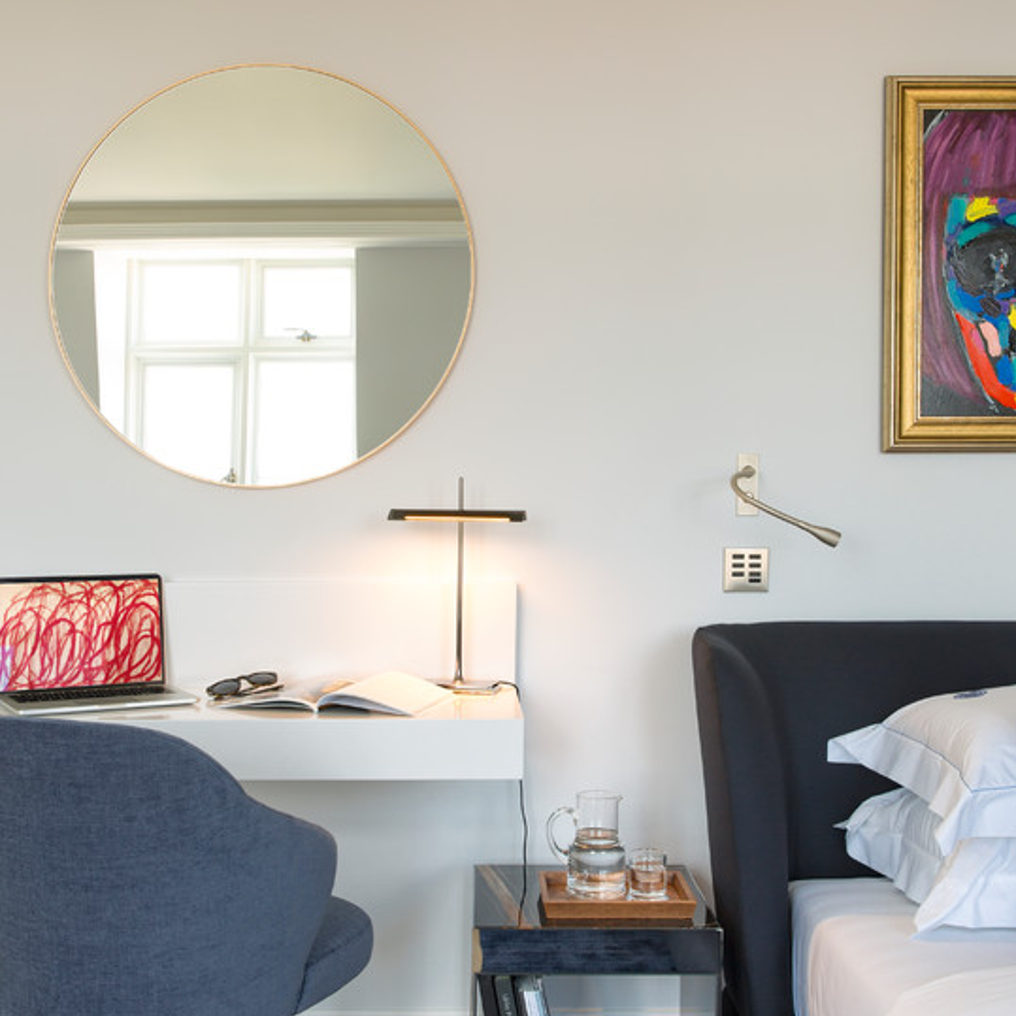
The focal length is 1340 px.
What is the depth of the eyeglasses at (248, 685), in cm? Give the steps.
Opposite edges: (205, 693), (278, 677)
Physical size ≈ 14.6 cm
Apparent size = √((278 − 205)² + (693 − 677)²) = 75 px
Depth = focal length × physical size ÷ apparent size = 1340 × 14.6 ÷ 75 = 260.9 cm
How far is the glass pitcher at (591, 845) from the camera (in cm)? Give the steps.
Opposite edges: (588, 791), (588, 899)
Physical size ≈ 19.7 cm
Apparent size = 899 − 791 = 108 px
Depth = focal length × physical size ÷ apparent size = 1340 × 19.7 ÷ 108 = 244.4 cm
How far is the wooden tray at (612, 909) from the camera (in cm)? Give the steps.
Opposite edges: (539, 900), (697, 898)
Physical size ≈ 27.6 cm
Apparent size = √((697 − 539)² + (900 − 898)²) = 158 px
Depth = focal length × physical size ÷ apparent size = 1340 × 27.6 ÷ 158 = 234.1 cm
